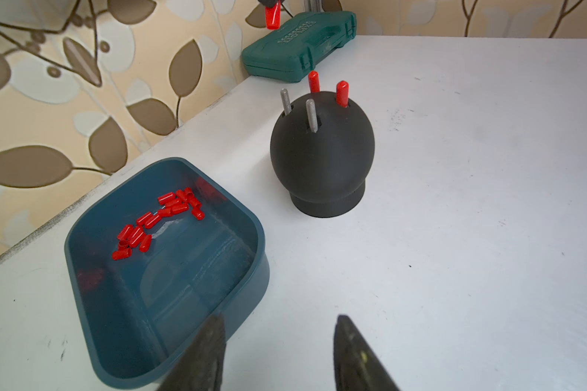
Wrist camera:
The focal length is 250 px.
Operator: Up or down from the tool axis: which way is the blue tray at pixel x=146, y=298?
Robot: Down.
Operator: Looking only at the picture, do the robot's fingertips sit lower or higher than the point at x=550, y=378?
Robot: Higher.
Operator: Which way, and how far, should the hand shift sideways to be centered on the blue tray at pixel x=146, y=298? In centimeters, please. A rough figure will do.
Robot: Left 16 cm.
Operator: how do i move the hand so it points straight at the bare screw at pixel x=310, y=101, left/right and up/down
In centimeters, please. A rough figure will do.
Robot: Right 3 cm, then up 5 cm.
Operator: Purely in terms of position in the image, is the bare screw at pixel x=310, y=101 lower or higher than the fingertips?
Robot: Higher.
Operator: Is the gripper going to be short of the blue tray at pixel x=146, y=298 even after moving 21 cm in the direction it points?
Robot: No.
